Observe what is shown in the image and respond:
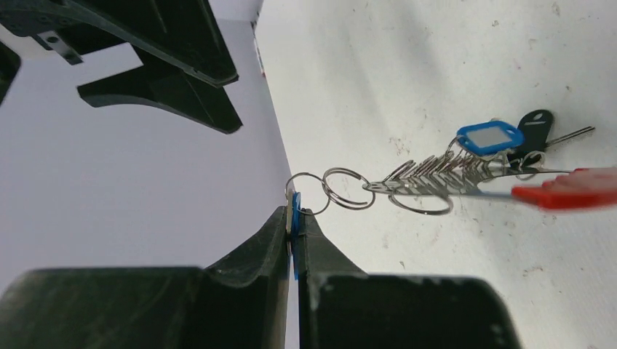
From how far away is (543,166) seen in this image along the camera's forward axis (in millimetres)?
240

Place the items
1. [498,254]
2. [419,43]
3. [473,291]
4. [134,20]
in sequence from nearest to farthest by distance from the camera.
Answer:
[473,291] < [134,20] < [498,254] < [419,43]

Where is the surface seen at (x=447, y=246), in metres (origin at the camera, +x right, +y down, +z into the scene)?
(0.150, 0.072, 0.334)

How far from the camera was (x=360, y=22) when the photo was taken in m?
0.422

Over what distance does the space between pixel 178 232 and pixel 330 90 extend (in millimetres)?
395

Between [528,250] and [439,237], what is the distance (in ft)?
0.306

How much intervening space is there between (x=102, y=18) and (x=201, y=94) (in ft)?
0.321

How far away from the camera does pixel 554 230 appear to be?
0.780ft

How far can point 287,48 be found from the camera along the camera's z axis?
0.653 m

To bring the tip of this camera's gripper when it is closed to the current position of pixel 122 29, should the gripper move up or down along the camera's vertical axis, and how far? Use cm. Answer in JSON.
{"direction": "up", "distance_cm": 8.6}

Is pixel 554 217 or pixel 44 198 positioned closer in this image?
pixel 554 217

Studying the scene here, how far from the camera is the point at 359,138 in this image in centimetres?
45.7

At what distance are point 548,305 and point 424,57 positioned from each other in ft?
0.831

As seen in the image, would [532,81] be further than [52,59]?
No

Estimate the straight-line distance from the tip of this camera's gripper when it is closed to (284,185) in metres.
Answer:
0.589

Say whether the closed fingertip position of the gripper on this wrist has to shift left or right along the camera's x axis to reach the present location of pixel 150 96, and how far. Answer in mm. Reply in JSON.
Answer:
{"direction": "left", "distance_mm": 111}

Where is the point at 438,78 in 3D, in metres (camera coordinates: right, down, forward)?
(0.134, -0.101, 0.318)

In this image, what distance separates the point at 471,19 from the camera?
0.277 meters

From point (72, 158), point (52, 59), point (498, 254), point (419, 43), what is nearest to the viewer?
point (498, 254)

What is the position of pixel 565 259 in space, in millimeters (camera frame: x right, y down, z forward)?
(194, 61, 233)

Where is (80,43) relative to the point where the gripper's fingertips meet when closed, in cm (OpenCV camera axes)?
(-15.2, -11.1, 6.7)

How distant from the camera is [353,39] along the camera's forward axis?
0.442 meters

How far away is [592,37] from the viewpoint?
8.05 inches

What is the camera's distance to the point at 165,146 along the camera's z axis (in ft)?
2.178

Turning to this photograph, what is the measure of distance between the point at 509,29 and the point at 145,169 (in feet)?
2.062

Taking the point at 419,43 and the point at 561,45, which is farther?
the point at 419,43

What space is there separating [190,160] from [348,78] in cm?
39.0
